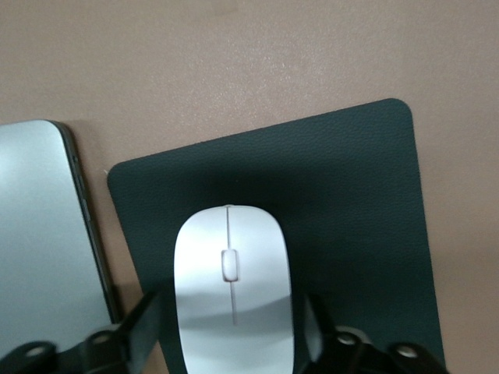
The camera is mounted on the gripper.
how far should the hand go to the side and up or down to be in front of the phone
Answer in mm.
left 95, up 5
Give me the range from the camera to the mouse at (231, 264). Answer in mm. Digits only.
148
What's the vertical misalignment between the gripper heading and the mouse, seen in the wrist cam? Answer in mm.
up 27
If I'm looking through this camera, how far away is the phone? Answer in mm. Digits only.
162
